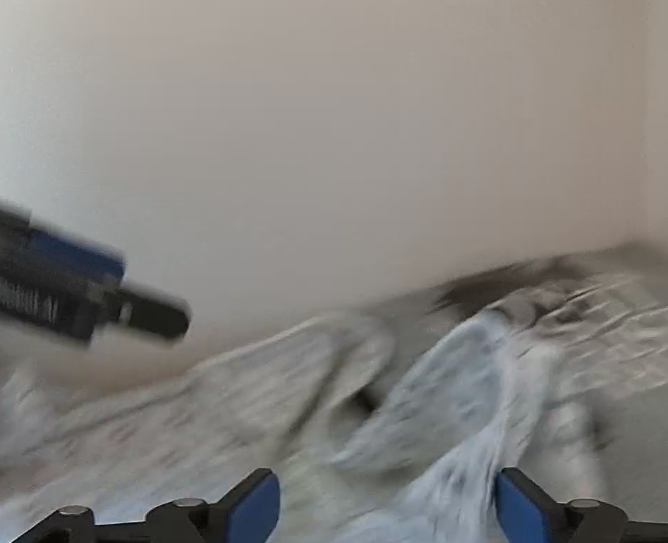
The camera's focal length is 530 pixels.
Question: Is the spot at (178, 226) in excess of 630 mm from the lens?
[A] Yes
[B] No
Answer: B

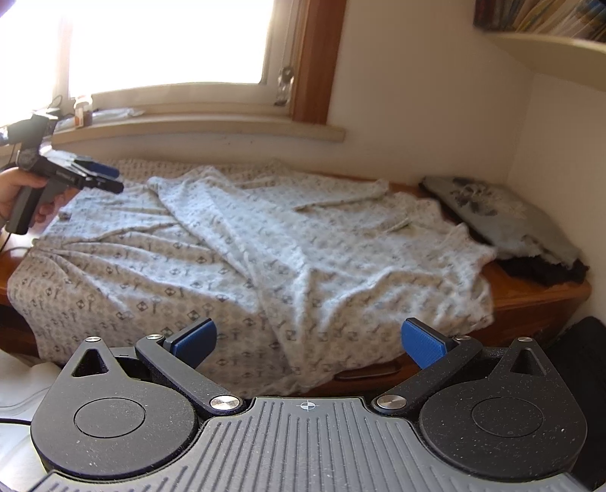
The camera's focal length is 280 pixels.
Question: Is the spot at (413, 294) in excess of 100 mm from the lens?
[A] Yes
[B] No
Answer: A

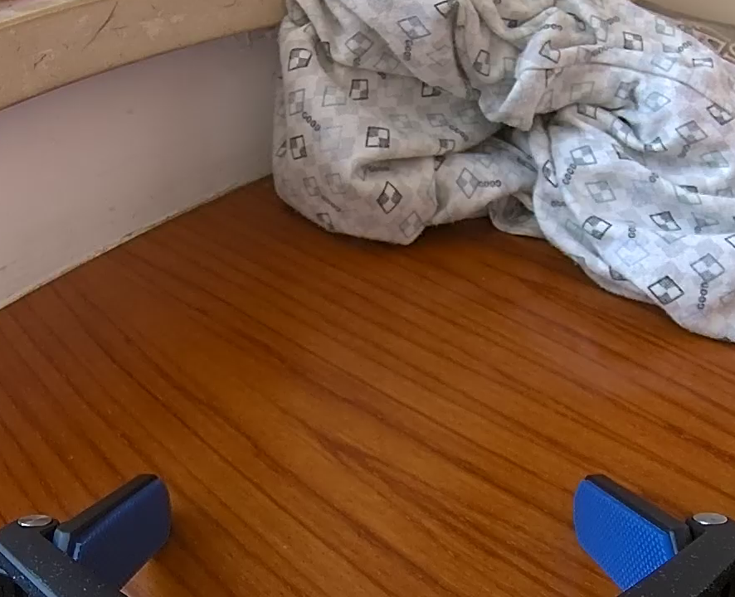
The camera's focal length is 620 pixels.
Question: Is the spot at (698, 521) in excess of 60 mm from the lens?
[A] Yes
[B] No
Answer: A

